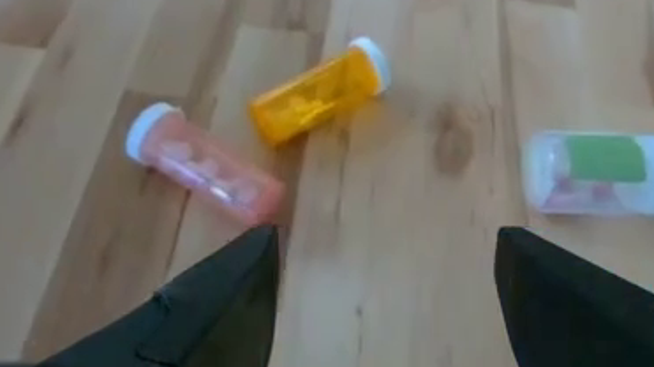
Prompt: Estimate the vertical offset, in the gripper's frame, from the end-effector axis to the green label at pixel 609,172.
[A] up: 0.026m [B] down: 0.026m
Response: [B] down: 0.026m

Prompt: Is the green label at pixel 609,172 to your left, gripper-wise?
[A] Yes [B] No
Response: [B] No

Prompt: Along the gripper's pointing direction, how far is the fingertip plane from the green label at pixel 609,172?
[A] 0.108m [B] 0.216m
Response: [A] 0.108m

